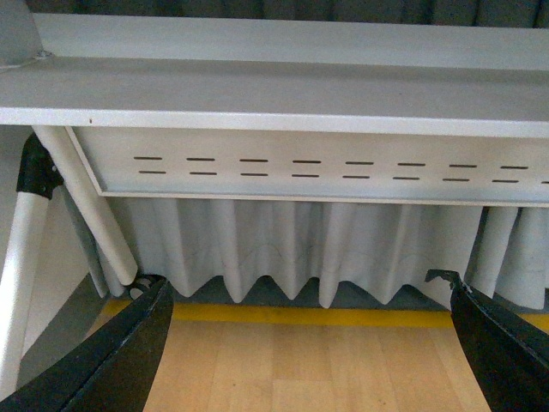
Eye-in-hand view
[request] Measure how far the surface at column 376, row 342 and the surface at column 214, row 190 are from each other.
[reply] Roughly 0.498 m.
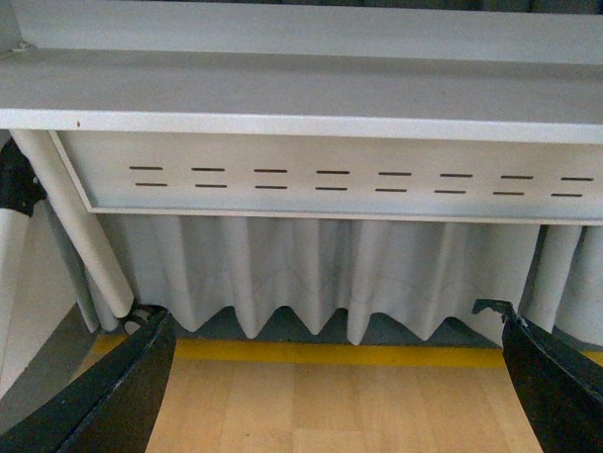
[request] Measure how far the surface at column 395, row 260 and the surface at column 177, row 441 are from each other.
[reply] Roughly 0.499 m.
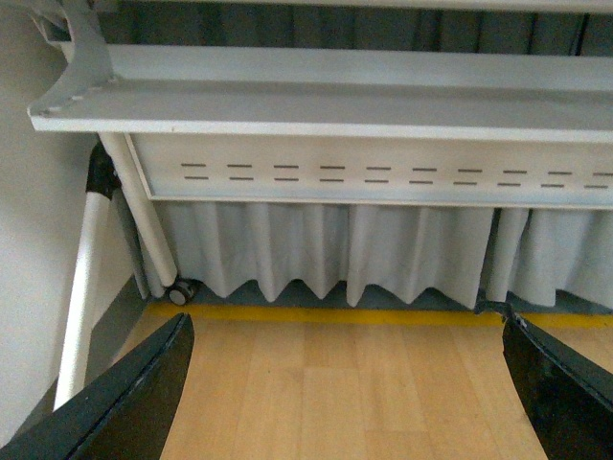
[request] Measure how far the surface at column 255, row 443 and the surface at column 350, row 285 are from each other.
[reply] Roughly 0.394 m.
